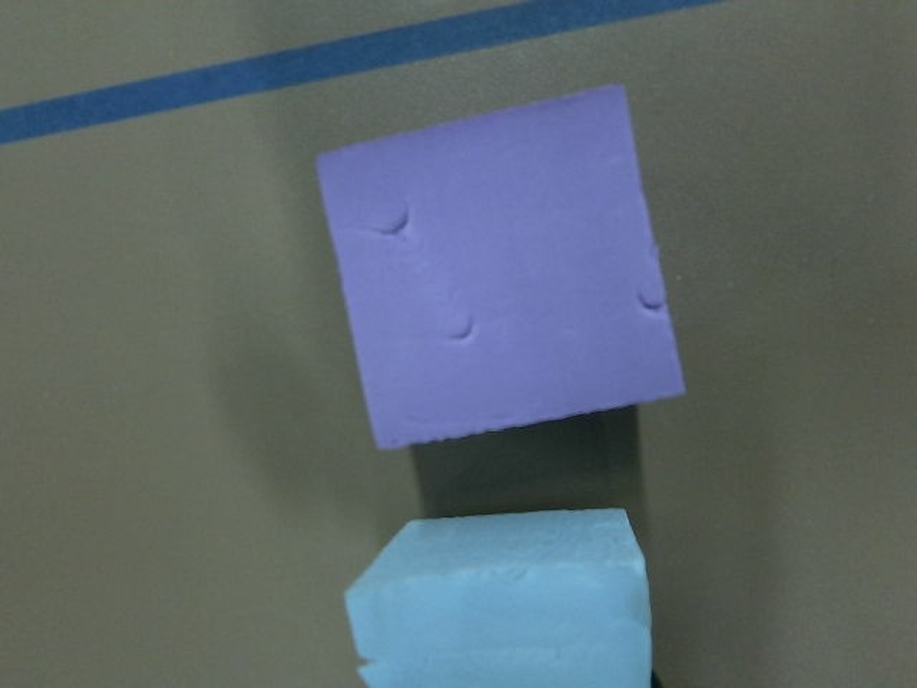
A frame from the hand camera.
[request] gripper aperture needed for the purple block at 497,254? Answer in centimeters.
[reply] 5.9 cm
